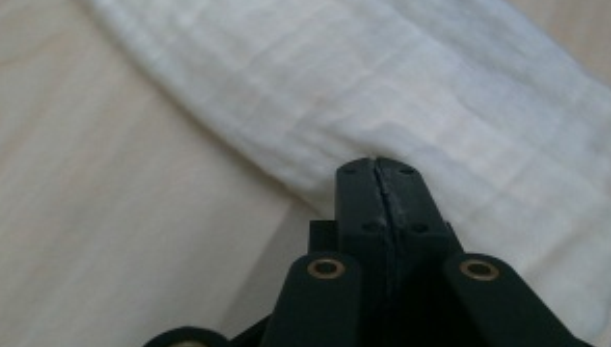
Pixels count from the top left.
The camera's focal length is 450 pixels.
Query: How far does the cloth at pixel (383, 75) lie from the point of view of this shot? Tell me briefly.
Result: Approximately 110mm.
Query: What's the depth to the spot at pixel (50, 140)? Tell me briefly.
Result: The camera is 126mm from the spot at pixel (50, 140).
Query: Measure the straight-line distance from the cloth at pixel (383, 75) to the spot at pixel (84, 194). Tell me briefly.
Result: Around 83mm.
Query: Estimate the real-world distance between the spot at pixel (250, 107) and the spot at pixel (190, 111). Tell me briefly.
Result: Close to 26mm.
Query: what is distance of the spot at pixel (499, 321) to the camera
Tell me briefly.
Result: Roughly 60mm from the viewpoint.
